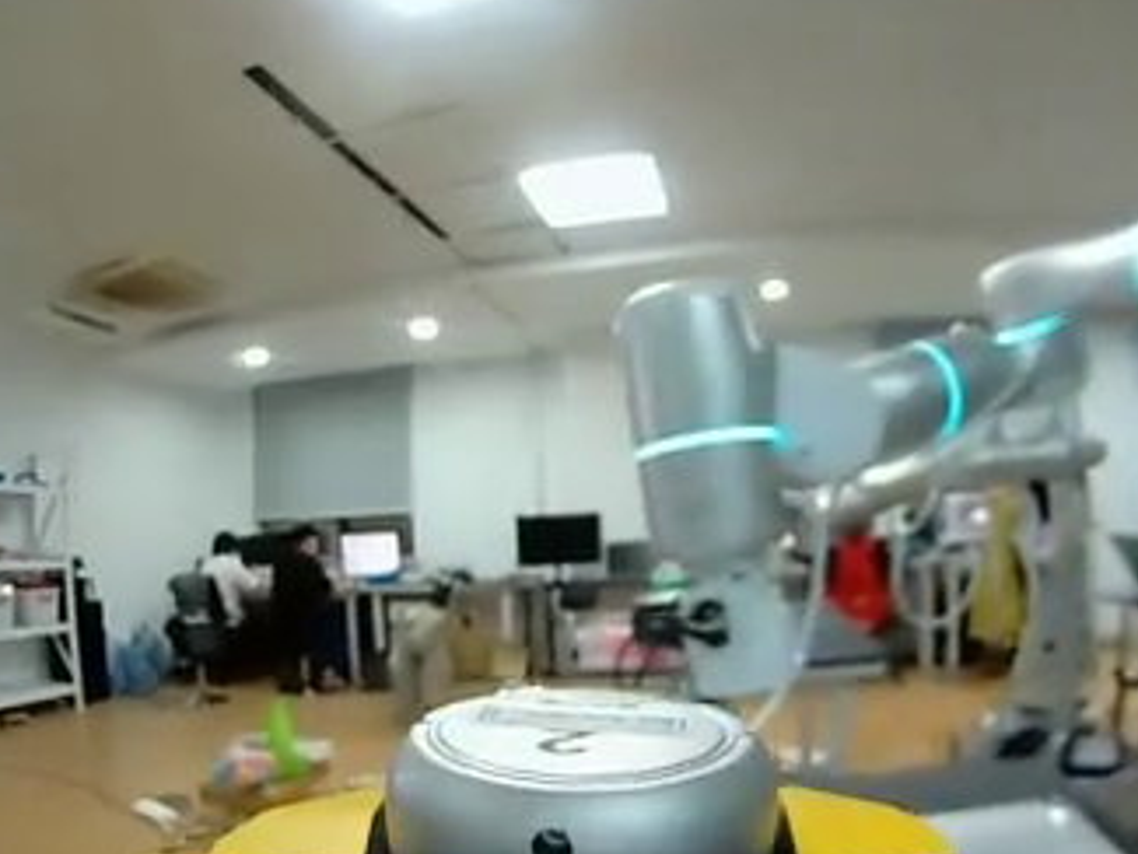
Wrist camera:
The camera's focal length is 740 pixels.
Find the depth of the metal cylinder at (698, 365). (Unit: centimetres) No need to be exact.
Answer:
From the look of it, the metal cylinder at (698, 365) is 49 centimeters from the camera.
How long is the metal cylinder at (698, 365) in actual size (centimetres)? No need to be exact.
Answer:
A ruler laid along the metal cylinder at (698, 365) would read about 19 centimeters.
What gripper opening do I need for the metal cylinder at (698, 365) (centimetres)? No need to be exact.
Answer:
A grasp on the metal cylinder at (698, 365) requires a jaw opening of about 9 centimeters.
